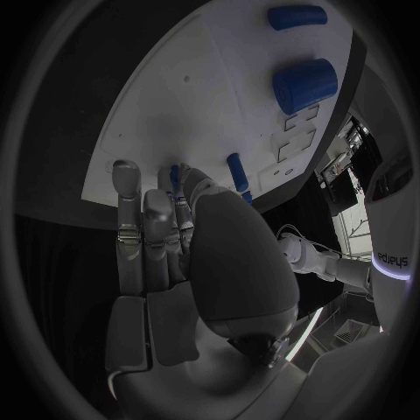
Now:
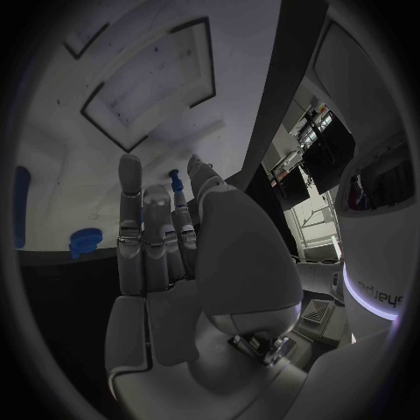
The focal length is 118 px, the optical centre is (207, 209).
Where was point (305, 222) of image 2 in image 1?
[353, 232]
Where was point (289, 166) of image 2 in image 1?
[338, 168]
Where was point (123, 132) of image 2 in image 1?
[281, 156]
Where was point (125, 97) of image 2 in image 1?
[289, 146]
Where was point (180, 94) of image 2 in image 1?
[300, 146]
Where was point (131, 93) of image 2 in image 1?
[291, 145]
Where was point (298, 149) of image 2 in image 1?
[347, 150]
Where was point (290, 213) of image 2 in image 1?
[339, 220]
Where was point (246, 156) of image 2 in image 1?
[308, 164]
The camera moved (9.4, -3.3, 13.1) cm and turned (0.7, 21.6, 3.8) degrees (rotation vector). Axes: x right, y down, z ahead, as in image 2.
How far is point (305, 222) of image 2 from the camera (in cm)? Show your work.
Same point in image 1: (353, 232)
Lens distortion: too large to triangulate
Estimated depth ≈ 270.1 cm
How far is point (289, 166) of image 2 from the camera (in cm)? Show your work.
Same point in image 1: (338, 168)
Lens distortion: too large to triangulate
Estimated depth ≈ 167.0 cm
